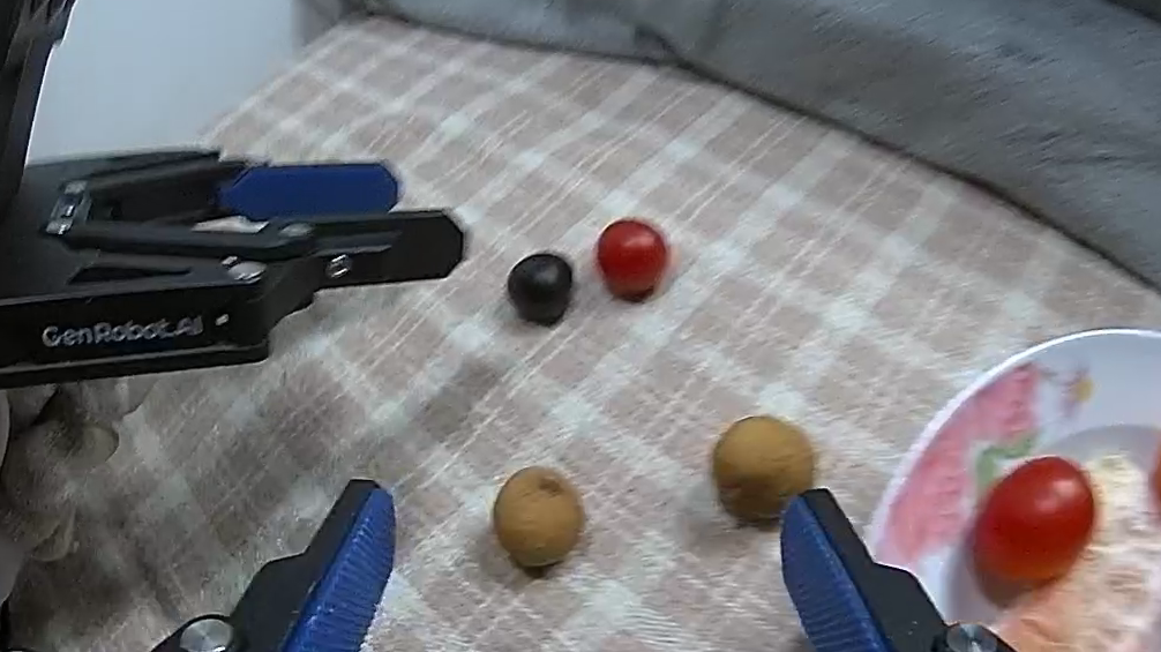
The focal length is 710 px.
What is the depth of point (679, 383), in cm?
22.5
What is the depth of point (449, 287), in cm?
26.5
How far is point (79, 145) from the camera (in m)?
0.341
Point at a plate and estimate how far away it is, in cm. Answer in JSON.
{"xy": [945, 440], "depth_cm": 16.2}
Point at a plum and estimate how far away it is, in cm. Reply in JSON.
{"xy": [540, 286], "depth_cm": 23.9}
